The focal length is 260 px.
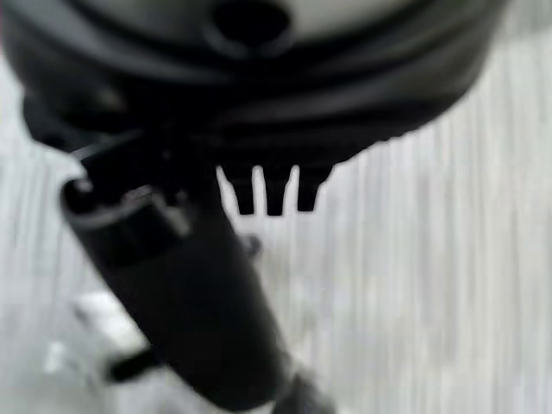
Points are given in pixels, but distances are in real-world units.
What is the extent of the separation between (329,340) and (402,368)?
18.8 cm

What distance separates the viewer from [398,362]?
2.045 feet

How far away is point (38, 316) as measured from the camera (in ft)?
1.847

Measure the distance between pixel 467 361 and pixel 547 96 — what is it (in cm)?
81.6

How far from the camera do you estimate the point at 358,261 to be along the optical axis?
652 millimetres

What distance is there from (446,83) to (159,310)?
0.090m

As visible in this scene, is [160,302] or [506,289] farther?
[506,289]

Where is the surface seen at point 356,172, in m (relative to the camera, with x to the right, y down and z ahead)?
(0.212, -0.113, 0.684)

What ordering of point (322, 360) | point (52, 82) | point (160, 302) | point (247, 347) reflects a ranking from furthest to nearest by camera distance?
point (322, 360)
point (247, 347)
point (160, 302)
point (52, 82)

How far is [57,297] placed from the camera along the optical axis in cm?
57.2

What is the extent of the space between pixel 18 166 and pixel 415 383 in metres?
1.068

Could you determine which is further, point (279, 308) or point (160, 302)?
point (279, 308)

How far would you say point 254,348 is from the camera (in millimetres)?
100

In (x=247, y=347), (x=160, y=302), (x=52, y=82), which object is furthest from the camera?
(x=247, y=347)

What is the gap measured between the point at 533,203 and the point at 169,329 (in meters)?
0.981

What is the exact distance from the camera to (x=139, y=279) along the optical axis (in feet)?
0.227

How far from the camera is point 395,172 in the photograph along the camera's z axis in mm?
695

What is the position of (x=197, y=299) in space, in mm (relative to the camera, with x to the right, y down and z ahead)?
(-23, 25, 79)

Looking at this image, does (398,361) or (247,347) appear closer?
(247,347)

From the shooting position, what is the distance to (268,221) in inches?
25.40

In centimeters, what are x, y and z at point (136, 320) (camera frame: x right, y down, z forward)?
(-4.2, 3.2, 7.9)

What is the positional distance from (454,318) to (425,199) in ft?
1.004

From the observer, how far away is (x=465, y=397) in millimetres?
627
